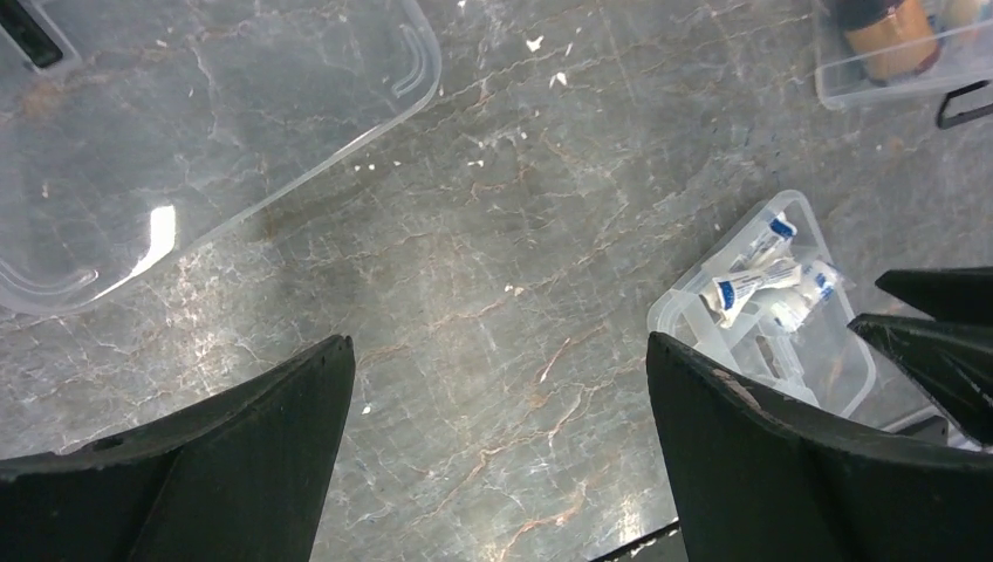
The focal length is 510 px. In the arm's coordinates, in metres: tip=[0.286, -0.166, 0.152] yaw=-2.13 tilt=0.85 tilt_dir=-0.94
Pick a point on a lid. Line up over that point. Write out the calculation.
Lid: at (184, 104)
Spot straight below the gripper: (399, 289)
Offset right in the picture ≈ -0.096 m
Offset up in the picture ≈ 0.091 m
Picture right, in the arm's axes = (cos(yaw), sin(yaw)) = (cos(-2.13), sin(-2.13)) = (-0.531, -0.848)
Picture up, in the arm's axes = (-sin(yaw), cos(yaw)) = (0.848, -0.531)
Move = offset right × picture right + offset up × picture up = -0.096 × (-0.531, -0.848) + 0.091 × (0.848, -0.531) = (0.128, 0.033) m
Goal = tip + move = (0.286, -0.166) + (0.128, 0.033) = (0.414, -0.133) m
Length of the move = √(0.128² + 0.033²) = 0.132 m
Already lined up (within 0.02 m)? 0.132 ≥ 0.02, so no
